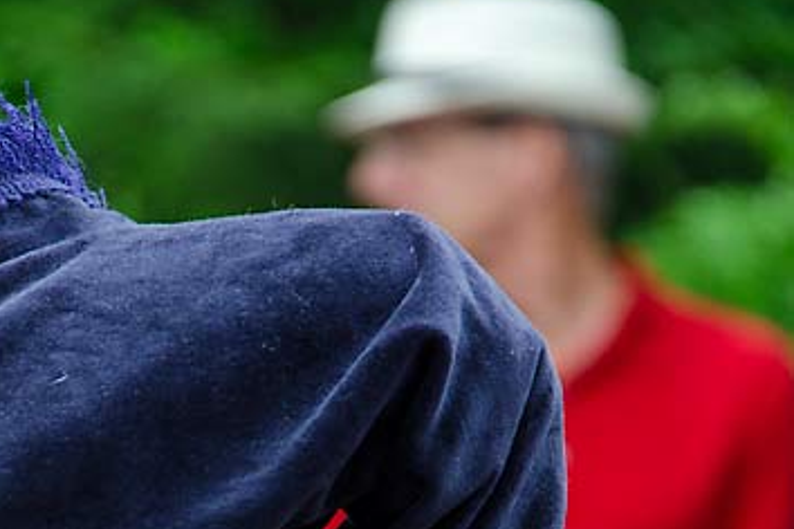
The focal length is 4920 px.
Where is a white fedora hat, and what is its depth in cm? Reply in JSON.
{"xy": [494, 59], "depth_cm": 412.5}
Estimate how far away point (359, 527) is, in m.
1.75
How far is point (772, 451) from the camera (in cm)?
376.6
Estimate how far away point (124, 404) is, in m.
1.67
